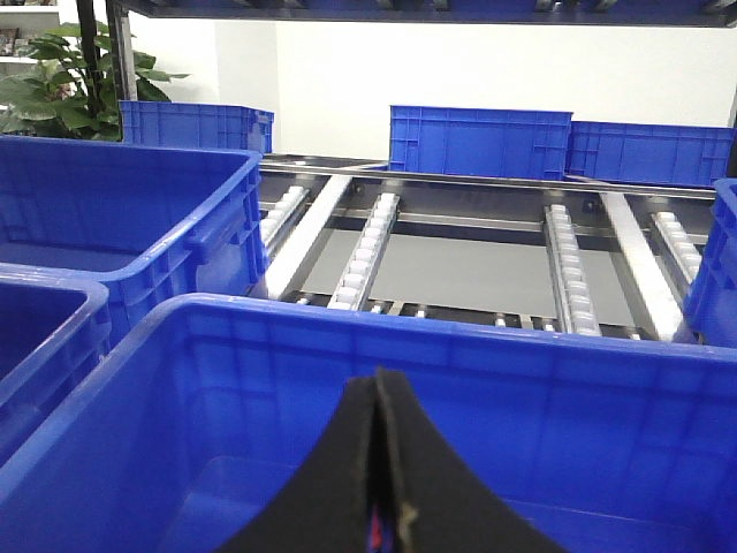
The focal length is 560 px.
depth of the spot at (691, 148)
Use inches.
The camera is 53.6 inches from the spot at (691, 148).

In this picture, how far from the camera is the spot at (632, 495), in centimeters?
That's 40.8 centimeters.

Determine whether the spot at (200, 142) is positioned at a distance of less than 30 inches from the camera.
No.

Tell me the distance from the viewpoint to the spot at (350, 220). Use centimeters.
Close to 97.3 centimeters.

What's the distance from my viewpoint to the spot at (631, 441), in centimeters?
Depth: 38.5 centimeters.

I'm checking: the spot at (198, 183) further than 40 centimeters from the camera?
Yes.

